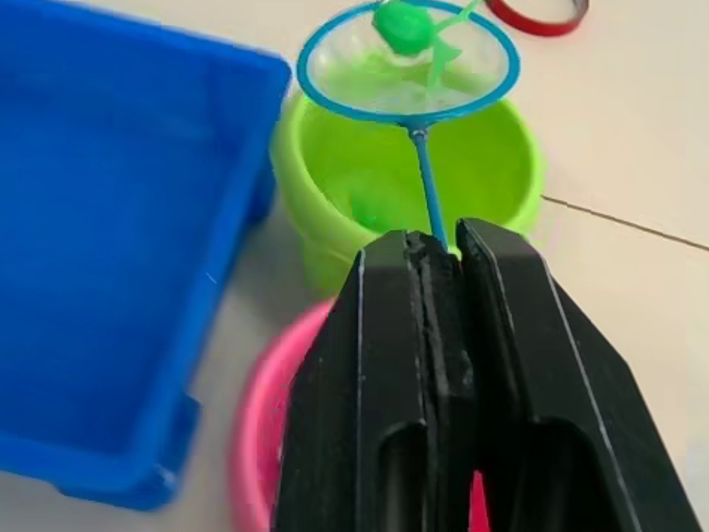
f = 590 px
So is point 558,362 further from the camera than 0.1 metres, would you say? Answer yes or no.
No
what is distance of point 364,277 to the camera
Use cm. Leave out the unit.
7.1
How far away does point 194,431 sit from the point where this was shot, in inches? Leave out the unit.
10.3
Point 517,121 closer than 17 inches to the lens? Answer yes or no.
Yes
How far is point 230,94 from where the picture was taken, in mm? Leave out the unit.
304
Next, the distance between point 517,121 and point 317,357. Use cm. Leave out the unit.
22.9
